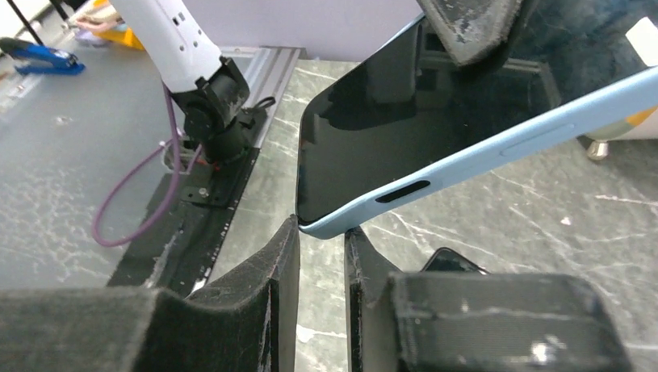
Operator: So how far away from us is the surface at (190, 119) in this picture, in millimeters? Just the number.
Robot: 443
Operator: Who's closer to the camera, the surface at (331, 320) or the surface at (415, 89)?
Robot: surface at (415, 89)
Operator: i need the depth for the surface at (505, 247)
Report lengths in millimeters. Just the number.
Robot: 422
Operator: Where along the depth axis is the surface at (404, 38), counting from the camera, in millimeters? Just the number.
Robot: 137
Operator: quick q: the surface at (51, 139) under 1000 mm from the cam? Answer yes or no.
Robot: Yes.
